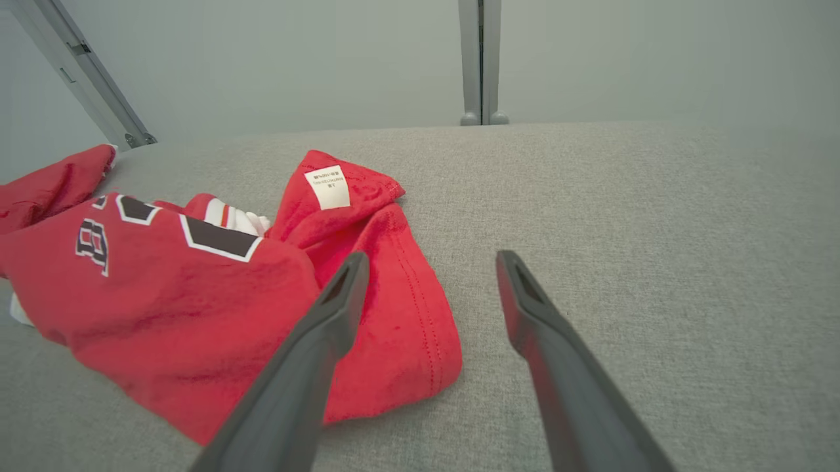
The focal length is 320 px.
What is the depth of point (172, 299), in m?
0.17
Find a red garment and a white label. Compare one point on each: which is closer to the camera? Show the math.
Red garment: pixel (176, 297), depth ≈ 16.8 cm
White label: pixel (328, 182), depth ≈ 22.7 cm
Compare the depths: 16.8 < 22.7
Closer: red garment
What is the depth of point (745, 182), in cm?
25.5
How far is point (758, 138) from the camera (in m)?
0.31
